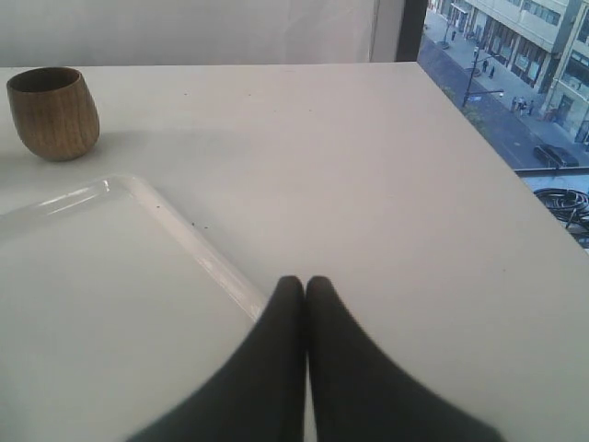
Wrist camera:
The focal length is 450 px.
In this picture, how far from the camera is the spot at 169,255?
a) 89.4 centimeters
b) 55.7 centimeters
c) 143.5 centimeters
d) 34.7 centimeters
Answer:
d) 34.7 centimeters
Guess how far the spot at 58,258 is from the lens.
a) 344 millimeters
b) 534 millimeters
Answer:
a) 344 millimeters
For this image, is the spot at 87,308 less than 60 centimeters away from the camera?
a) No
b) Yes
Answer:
b) Yes
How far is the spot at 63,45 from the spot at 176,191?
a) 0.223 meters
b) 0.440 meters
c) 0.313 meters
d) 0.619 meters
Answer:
b) 0.440 meters
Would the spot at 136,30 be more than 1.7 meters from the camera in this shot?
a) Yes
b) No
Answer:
b) No
